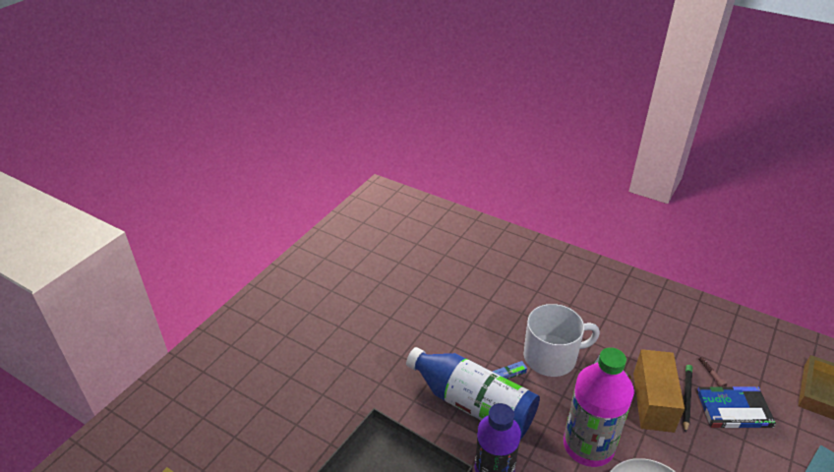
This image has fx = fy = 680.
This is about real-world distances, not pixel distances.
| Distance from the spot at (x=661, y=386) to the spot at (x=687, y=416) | 63 millimeters |
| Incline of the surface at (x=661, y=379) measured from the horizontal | 0 deg |
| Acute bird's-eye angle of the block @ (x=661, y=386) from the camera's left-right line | 82 deg |
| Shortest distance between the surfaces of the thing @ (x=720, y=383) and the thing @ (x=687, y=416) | 17 millimeters |
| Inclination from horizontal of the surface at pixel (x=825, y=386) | 0 deg |
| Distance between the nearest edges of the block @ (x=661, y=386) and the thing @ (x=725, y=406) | 41 millimeters |
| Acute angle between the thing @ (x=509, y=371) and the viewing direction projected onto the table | 67 deg |
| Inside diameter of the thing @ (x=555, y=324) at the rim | 77 millimeters |
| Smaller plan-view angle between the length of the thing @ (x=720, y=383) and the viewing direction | 18 deg |
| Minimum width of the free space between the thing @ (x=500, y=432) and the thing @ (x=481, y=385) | 12 millimeters |
